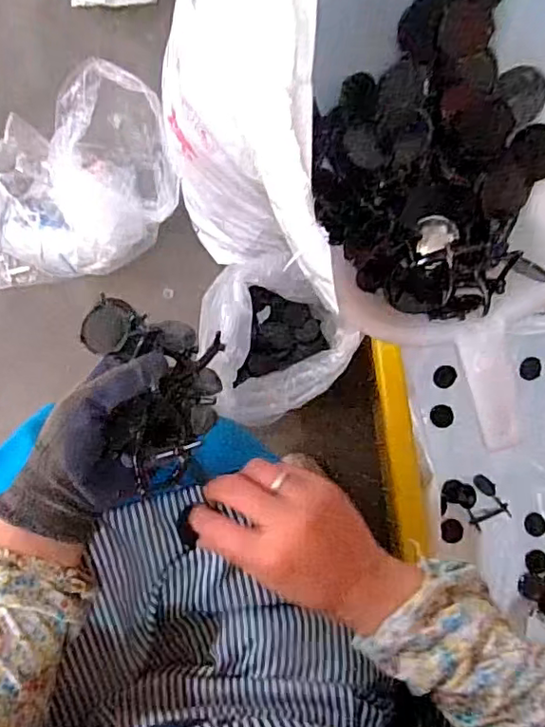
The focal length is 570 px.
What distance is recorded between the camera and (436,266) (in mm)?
418

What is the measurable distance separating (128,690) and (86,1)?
3.558ft

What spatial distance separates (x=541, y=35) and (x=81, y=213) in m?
0.626

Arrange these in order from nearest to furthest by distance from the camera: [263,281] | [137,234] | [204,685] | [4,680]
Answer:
[4,680] → [204,685] → [263,281] → [137,234]

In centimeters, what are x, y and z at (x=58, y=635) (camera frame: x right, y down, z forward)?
(-14.6, 18.6, 35.8)

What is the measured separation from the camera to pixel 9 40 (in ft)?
3.321

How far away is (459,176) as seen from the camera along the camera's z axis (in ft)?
1.389

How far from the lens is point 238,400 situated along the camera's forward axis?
0.625 metres

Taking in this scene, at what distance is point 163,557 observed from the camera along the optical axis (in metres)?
0.429

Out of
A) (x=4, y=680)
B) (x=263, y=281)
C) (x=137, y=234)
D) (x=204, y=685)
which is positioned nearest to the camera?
(x=4, y=680)

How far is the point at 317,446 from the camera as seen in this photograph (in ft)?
3.071

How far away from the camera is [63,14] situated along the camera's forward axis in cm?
104.1

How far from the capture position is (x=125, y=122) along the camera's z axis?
90.8 centimetres

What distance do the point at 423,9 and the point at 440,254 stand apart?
6.10 inches

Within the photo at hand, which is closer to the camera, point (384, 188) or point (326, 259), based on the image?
point (326, 259)

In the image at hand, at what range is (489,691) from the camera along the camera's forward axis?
34.1 centimetres

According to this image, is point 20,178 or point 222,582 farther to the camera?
point 20,178

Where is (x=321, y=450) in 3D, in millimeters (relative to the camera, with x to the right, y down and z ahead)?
(75, 146, 934)

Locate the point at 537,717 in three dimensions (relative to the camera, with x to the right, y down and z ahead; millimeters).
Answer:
(155, 210, 339)

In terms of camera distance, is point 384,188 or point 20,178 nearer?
point 384,188

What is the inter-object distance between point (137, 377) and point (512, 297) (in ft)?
0.862

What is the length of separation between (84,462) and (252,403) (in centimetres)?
28.5

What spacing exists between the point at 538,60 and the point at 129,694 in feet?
1.686
